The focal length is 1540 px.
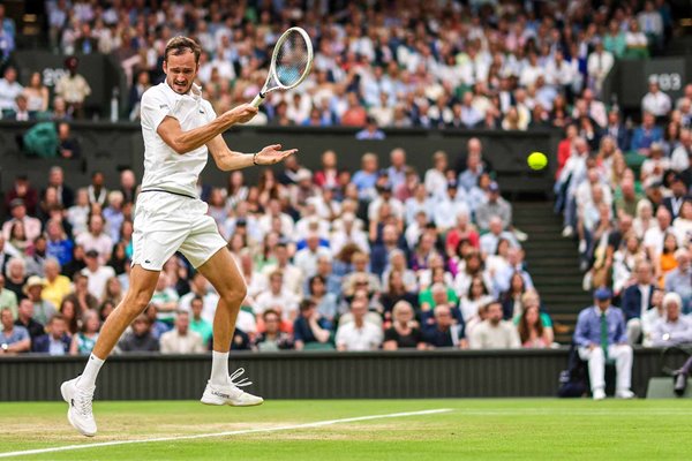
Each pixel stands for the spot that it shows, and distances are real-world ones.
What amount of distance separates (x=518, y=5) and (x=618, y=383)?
49.7 feet

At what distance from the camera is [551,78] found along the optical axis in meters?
28.2

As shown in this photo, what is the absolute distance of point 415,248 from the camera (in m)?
21.8

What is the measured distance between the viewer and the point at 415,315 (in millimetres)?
19922

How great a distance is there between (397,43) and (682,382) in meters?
13.0

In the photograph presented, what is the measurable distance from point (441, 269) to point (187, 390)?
12.8ft

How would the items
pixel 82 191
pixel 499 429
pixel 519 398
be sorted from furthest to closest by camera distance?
pixel 82 191 > pixel 519 398 > pixel 499 429

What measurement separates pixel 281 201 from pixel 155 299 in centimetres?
355

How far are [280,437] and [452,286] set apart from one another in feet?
38.5

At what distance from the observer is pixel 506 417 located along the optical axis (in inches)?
457

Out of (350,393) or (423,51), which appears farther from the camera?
(423,51)

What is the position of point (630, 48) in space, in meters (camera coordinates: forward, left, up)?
(29.56, -5.46, 3.49)

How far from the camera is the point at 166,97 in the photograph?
9.86 metres

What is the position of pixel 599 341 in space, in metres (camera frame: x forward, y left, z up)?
(18.50, -3.04, -1.34)

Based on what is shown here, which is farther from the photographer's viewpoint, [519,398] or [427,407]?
[519,398]

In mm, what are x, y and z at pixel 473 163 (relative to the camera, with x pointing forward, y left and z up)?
(24125, -1997, 1057)

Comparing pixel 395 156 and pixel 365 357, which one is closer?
pixel 365 357

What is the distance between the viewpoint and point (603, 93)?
28.3m

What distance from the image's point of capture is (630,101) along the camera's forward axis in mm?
28516

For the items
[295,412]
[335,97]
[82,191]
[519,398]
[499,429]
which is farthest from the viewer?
[335,97]

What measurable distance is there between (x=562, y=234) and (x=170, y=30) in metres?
8.05

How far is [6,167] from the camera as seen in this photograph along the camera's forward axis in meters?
23.6

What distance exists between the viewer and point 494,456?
26.4ft
